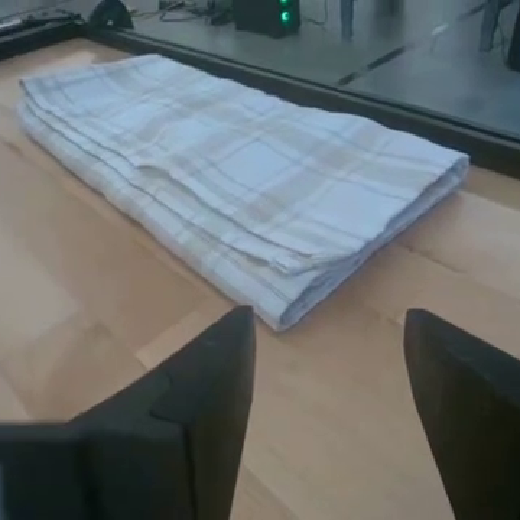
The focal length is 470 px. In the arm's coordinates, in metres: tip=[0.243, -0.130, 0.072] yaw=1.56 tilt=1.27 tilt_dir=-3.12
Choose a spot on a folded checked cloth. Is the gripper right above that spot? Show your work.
Folded checked cloth: at (247, 172)
Going straight down, the gripper lands at: (344, 506)
Gap right in the image ≈ -0.041 m
Gap up in the image ≈ 0.189 m
Image right, in the arm's axes = (cos(yaw), sin(yaw)) = (cos(1.56), sin(1.56)) = (0.011, 1.000)
Image up, in the arm's axes = (-sin(yaw), cos(yaw)) = (-1.000, 0.011)
Move = gap right × image right + gap up × image up = -0.041 × (0.011, 1.000) + 0.189 × (-1.000, 0.011) = (-0.189, -0.039) m
New position = tip + move = (0.243, -0.130) + (-0.189, -0.039) = (0.054, -0.169) m
Distance to move = √((-0.189)² + (-0.039)²) = 0.193 m
Lined up (within 0.02 m)? 0.193 ≥ 0.02, so no
